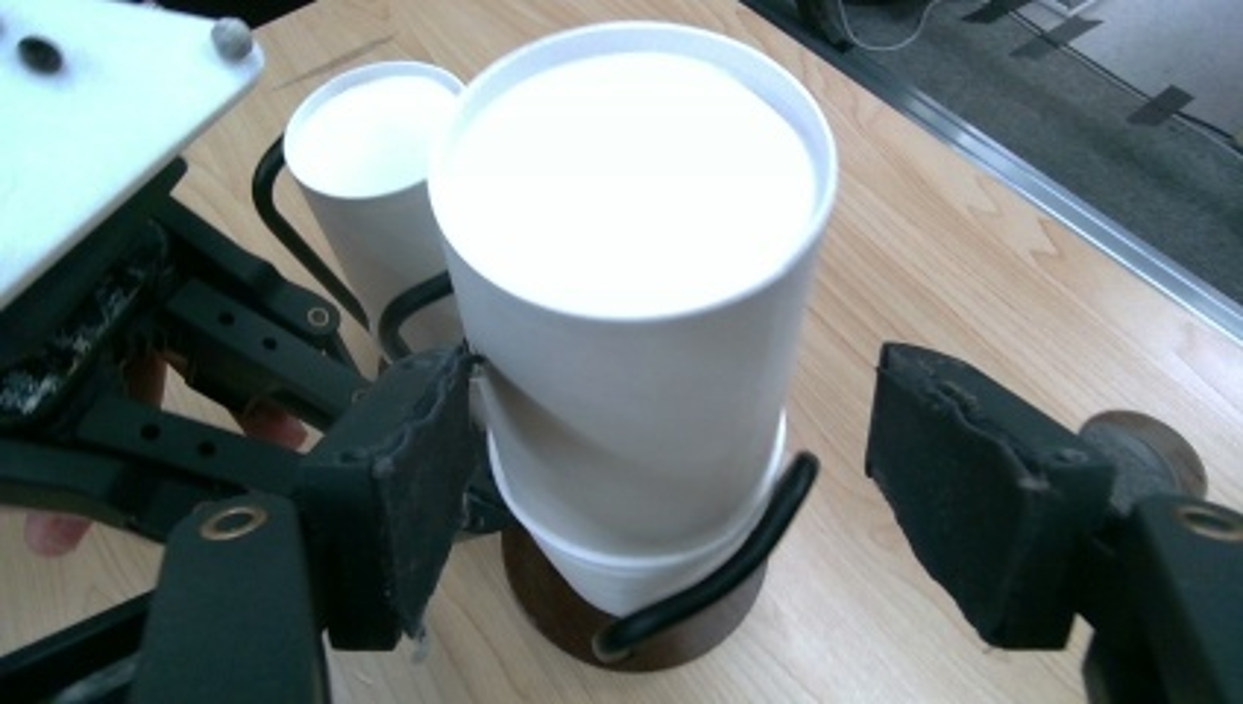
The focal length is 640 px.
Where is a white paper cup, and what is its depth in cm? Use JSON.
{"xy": [364, 130], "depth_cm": 18.2}
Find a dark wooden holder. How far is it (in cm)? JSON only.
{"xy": [567, 620], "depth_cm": 24.1}
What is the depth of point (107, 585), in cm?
26.9
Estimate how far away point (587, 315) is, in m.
0.087
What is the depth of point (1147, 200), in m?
1.137
